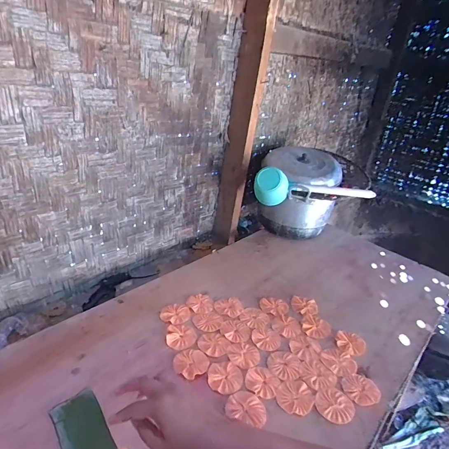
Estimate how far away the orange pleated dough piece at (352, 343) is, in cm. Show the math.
Opposite edges: (335, 343), (365, 343)
Physical size ≈ 7.6 cm
Size in pixels = 365 - 335 = 30 px
Focal length ≈ 320 px
Distance from the camera = focal length * physical size / size in pixels = 320 * 7.6 / 30 = 81.1 cm
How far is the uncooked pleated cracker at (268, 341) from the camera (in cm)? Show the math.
Opposite edges: (251, 339), (281, 339)
Physical size ≈ 7.3 cm
Size in pixels = 281 - 251 = 30 px
Distance from the camera = focal length * physical size / size in pixels = 320 * 7.3 / 30 = 77.9 cm
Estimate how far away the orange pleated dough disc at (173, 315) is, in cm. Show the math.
Opposite edges: (159, 314), (190, 314)
Physical size ≈ 8.2 cm
Size in pixels = 190 - 159 = 31 px
Distance from the camera = focal length * physical size / size in pixels = 320 * 8.2 / 31 = 84.6 cm
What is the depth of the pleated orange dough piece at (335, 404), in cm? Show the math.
Opposite edges: (315, 406), (354, 406)
Physical size ≈ 8.0 cm
Size in pixels = 354 - 315 = 39 px
Distance from the camera = focal length * physical size / size in pixels = 320 * 8.0 / 39 = 65.6 cm
